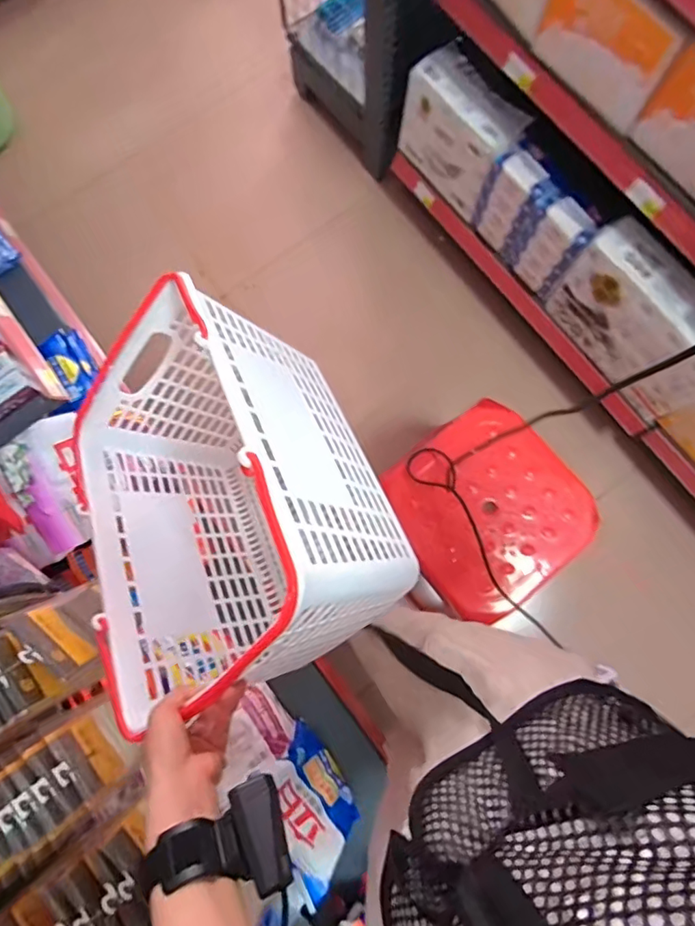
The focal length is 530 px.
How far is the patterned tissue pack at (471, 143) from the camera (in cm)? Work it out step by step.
Edges: (414, 66), (508, 155)
Physical size: about 29.1 cm
Size in pixels = sqrt((508 - 414)^2 + (155 - 66)^2) = 129 px
Distance from the camera = focal length * physical size / size in pixels = 530 * 29.1 / 129 = 119.6 cm
